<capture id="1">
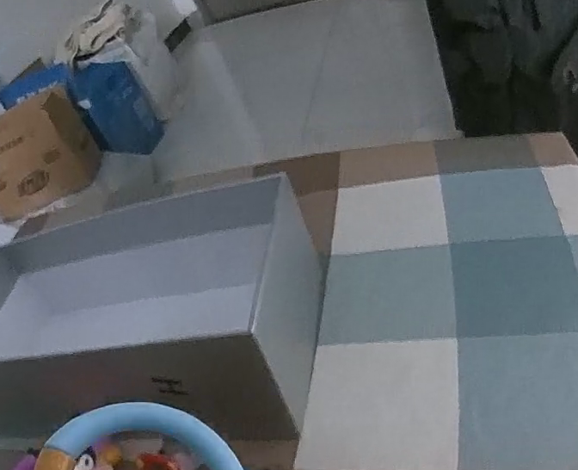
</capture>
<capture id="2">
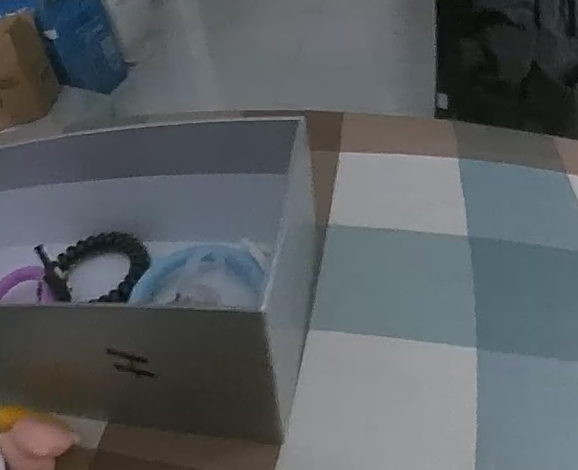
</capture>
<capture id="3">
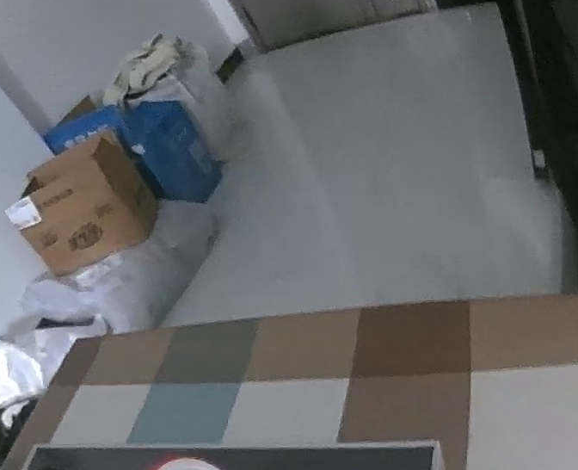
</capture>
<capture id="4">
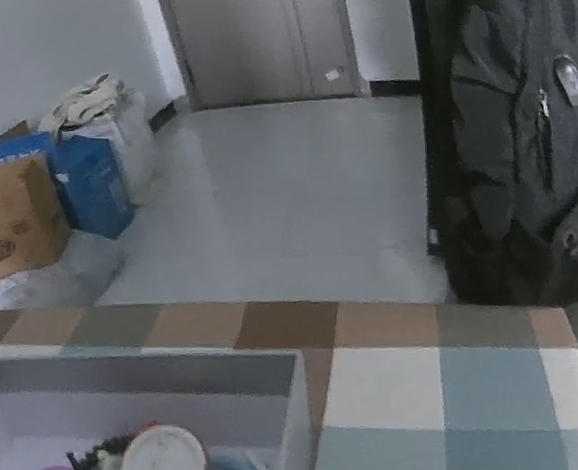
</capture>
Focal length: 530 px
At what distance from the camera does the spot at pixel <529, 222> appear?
44.4 centimetres
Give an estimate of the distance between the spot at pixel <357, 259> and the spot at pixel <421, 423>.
97.7 centimetres
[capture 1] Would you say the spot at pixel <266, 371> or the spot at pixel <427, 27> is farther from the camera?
the spot at pixel <427, 27>
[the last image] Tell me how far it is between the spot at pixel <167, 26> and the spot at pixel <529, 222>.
236.6 centimetres
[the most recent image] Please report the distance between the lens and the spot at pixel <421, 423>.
25.4 centimetres
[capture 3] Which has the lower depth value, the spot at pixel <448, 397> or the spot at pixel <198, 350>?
the spot at pixel <448, 397>
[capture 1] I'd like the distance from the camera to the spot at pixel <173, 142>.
154.9 centimetres
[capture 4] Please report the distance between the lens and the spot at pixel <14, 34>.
148.3 centimetres
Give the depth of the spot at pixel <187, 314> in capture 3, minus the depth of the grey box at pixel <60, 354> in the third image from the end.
94.4 centimetres
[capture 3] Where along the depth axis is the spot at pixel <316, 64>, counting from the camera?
211.4 centimetres
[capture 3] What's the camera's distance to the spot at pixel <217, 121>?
158.7 centimetres
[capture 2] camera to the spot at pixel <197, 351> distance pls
13.6 centimetres
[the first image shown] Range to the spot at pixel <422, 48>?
161.3 centimetres
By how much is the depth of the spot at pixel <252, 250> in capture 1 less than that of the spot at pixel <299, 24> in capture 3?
214.9 centimetres
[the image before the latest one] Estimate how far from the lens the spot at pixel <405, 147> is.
133.2 centimetres
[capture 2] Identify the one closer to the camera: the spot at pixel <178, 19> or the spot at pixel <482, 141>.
the spot at pixel <482, 141>
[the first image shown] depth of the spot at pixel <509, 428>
18.0 centimetres
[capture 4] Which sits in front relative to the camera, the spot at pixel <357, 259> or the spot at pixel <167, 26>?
the spot at pixel <357, 259>
